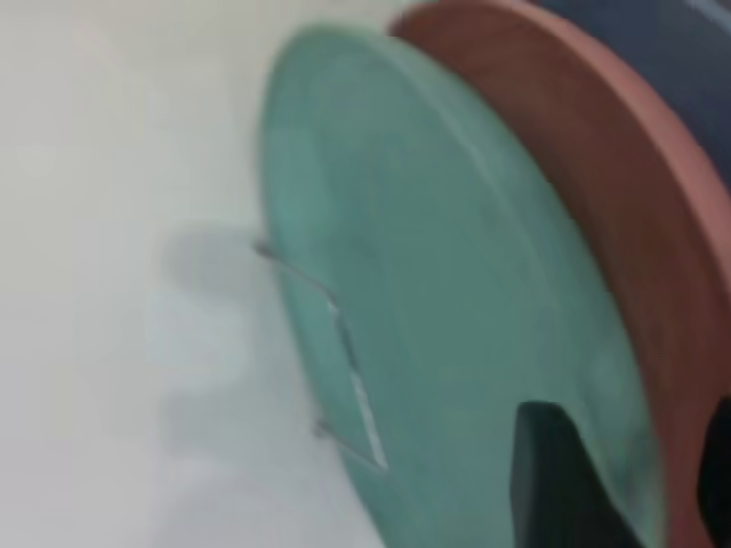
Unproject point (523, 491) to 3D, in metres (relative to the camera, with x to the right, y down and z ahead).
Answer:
(0.027, 0.035, 0.115)

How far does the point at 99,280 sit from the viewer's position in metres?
0.299

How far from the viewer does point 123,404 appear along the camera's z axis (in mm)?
305

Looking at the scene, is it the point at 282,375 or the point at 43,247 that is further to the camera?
the point at 282,375

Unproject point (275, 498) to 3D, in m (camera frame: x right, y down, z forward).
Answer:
(-0.039, 0.102, 0.325)

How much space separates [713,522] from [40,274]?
26.3 centimetres

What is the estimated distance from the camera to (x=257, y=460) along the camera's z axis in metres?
0.322

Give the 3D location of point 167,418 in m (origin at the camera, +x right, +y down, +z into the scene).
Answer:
(-0.085, 0.062, 0.310)

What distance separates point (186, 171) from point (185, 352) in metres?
0.080

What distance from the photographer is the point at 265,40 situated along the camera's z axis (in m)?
0.313

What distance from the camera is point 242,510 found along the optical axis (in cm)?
32.1

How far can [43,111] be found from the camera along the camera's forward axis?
11.40 inches

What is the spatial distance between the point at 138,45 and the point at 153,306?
0.368ft

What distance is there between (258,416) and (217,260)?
0.074 meters

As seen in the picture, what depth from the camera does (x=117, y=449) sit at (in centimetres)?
30.5

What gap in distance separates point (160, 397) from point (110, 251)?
0.068 meters

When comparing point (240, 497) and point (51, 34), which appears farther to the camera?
point (240, 497)

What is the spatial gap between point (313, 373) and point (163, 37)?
0.162m

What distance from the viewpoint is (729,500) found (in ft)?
0.392

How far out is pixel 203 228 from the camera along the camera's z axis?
0.310 m
